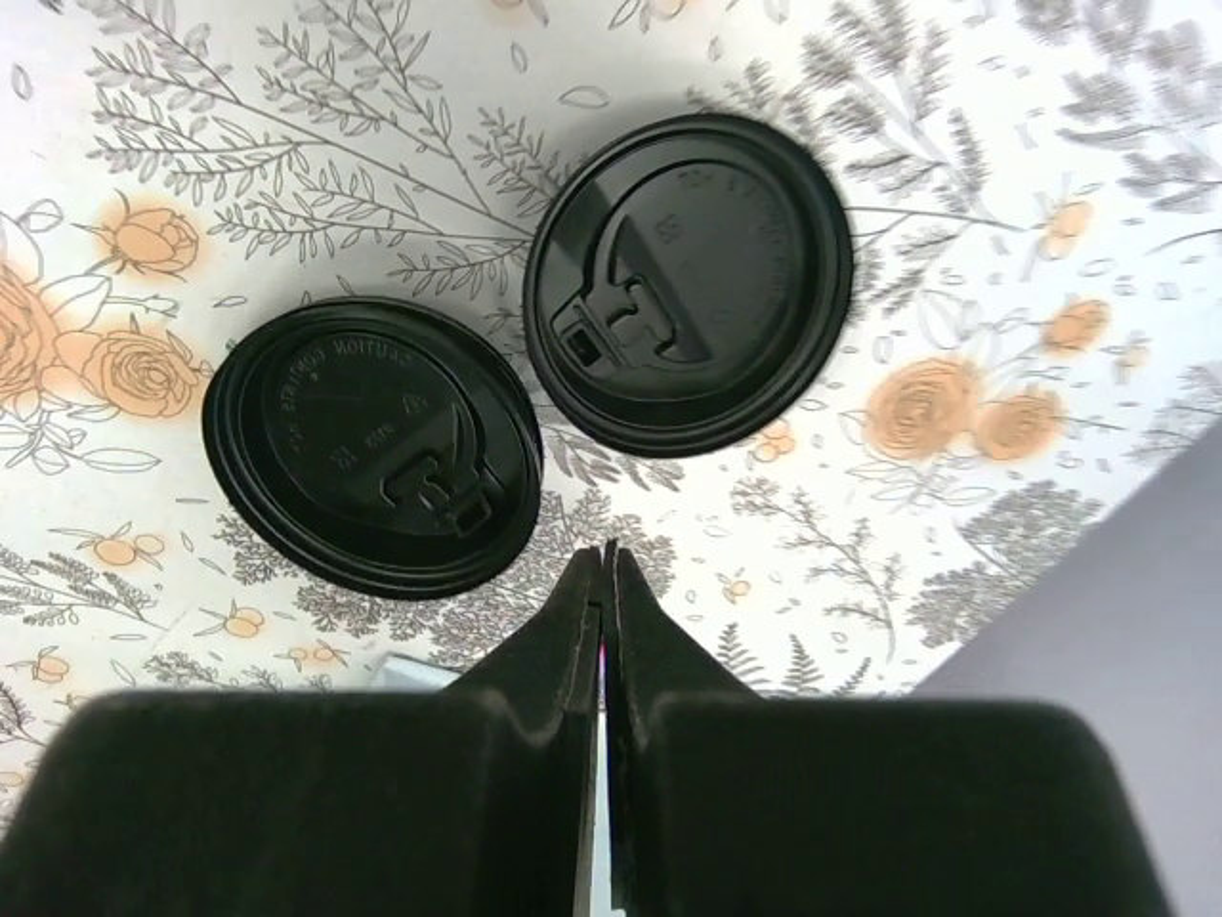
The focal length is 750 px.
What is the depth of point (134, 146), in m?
0.174
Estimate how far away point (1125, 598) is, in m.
0.328
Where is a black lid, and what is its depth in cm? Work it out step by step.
Pixel: (690, 272)
Edges: (563, 410), (813, 160)
Apparent span = √((813 − 563)² + (410 − 160)²) = 354 px
Real span ≈ 9.2 cm
Depth = focal length × real span / apparent span = 750 × 9.2 / 354 = 19.5 cm
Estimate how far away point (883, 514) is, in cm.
28.0
